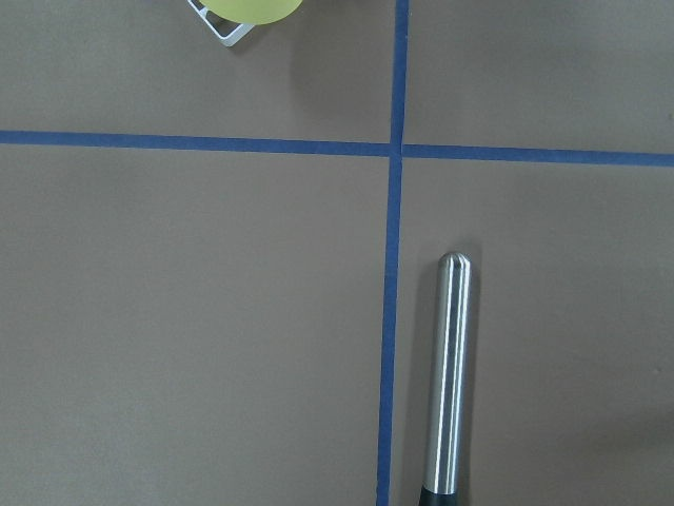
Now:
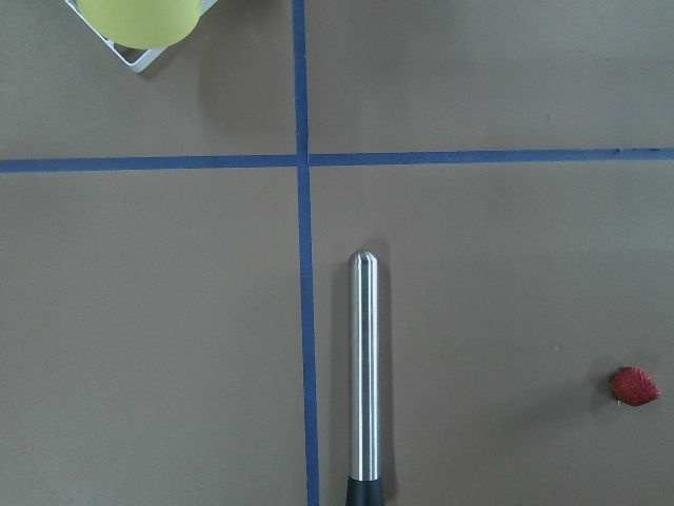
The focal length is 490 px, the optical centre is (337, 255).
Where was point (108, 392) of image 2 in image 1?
[181, 379]
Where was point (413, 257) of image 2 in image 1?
[507, 262]
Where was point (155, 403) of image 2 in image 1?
[227, 393]
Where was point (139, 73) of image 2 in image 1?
[230, 47]
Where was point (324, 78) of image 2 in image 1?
[426, 62]
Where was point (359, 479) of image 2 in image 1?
[434, 491]
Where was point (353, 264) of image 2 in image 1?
[444, 266]
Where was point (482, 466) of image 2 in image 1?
[563, 489]
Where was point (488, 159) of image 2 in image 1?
[598, 161]
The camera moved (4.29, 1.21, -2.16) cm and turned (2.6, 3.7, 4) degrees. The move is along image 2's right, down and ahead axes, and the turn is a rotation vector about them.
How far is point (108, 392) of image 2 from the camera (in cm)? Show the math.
Same point in image 1: (181, 379)
Lens distortion: small
Corrected for the turn = (181, 379) rotated by (-2.6, -3.7, -4) degrees = (153, 418)
Parallax in x = 153 - 108 = 45 px
Pixels from centre = 153 - 337 = -184 px
Depth = (focal length · move right - pixels from centre · move ahead) / parallax = (490 · 4.29 - (-184) · (-2.16)) / 45 = (2102.1 - 397.44) / 45 = 1704.66 / 45 = 37.9 cm
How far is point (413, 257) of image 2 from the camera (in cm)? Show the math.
Same point in image 1: (507, 262)
Lens distortion: small
Corrected for the turn = (507, 262) rotated by (-2.6, -3.7, -4) degrees = (473, 273)
Parallax in x = 473 - 413 = 60 px
Pixels from centre = 473 - 337 = 136 px
Depth = (focal length · move right - pixels from centre · move ahead) / parallax = (490 · 4.29 - 136 · (-2.16)) / 60 = (2102.1 - (-293.76)) / 60 = 2395.86 / 60 = 39.9 cm
